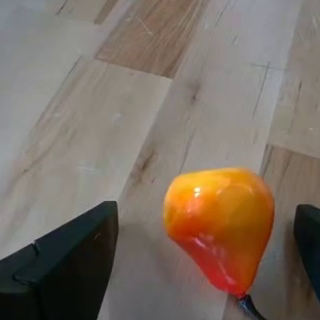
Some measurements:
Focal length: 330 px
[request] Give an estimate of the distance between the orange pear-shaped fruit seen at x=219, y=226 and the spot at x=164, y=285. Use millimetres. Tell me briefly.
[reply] Around 30 mm.
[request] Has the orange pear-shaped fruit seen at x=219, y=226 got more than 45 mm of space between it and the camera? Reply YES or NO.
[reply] YES.
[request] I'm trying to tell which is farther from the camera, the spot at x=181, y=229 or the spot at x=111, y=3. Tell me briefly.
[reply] The spot at x=111, y=3.
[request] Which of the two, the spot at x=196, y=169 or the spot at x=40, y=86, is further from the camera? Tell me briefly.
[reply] The farther one is the spot at x=40, y=86.
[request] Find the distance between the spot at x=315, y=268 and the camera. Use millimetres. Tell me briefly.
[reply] About 90 mm.
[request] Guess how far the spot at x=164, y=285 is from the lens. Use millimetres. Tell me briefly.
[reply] It's about 101 mm away.
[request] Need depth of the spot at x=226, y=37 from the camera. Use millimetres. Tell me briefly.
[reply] It's 155 mm away.
